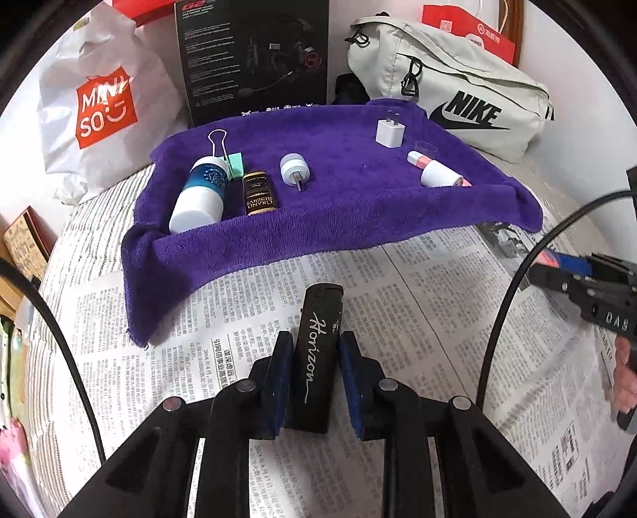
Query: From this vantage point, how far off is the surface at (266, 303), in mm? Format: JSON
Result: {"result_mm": 142}
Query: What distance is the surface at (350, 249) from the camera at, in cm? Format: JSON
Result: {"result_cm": 16.3}
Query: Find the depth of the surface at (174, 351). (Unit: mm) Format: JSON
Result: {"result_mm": 122}
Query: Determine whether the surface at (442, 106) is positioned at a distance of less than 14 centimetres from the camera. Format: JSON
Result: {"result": false}
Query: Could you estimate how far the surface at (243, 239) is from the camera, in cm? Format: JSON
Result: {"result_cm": 13.5}
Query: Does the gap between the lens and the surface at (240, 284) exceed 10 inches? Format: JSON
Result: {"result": false}
